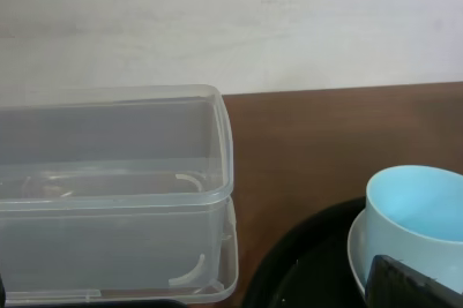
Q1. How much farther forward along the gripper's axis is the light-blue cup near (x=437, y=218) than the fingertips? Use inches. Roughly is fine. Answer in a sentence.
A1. Measured along the approach axis, the fingertips are short of the light-blue cup near (x=437, y=218) by 6 inches.

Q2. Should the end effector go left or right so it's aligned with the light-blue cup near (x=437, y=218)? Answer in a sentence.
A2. In this image, the light-blue cup near (x=437, y=218) sits on the gripper's right.

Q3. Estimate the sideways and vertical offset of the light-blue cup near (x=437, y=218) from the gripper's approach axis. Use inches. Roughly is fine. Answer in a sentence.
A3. To line the gripper up with the light-blue cup near (x=437, y=218) in its own frame, it should move 7 inches right and 4 inches down.

